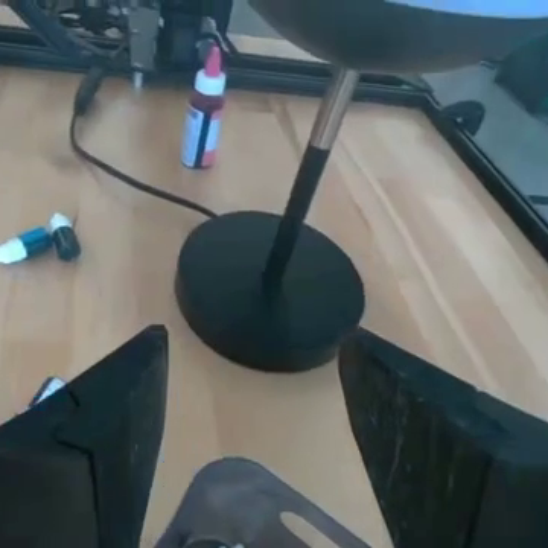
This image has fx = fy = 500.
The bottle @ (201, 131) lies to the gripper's left.
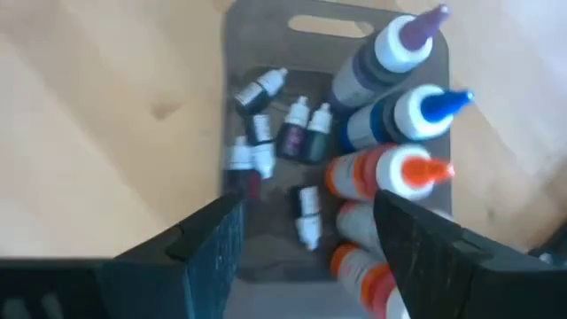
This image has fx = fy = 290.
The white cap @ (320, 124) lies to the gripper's right.
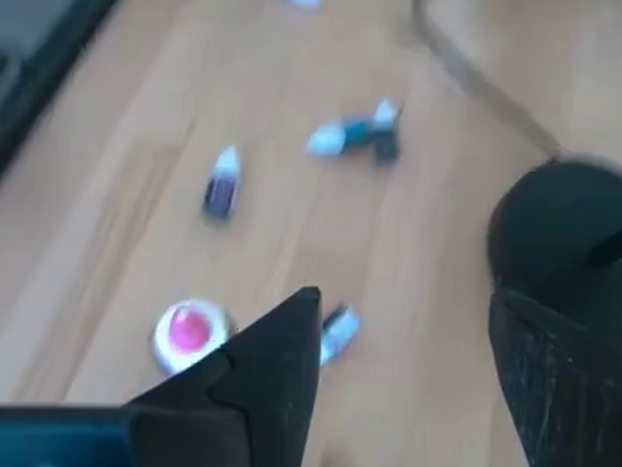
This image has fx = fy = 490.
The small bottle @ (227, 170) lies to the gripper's left.
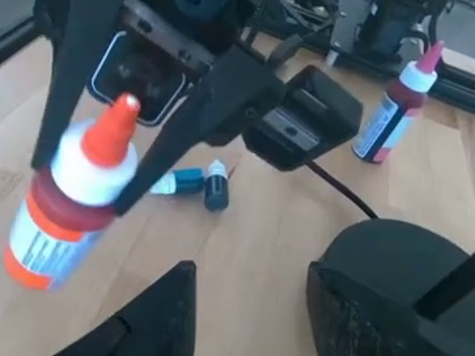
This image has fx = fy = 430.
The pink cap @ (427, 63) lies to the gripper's right.
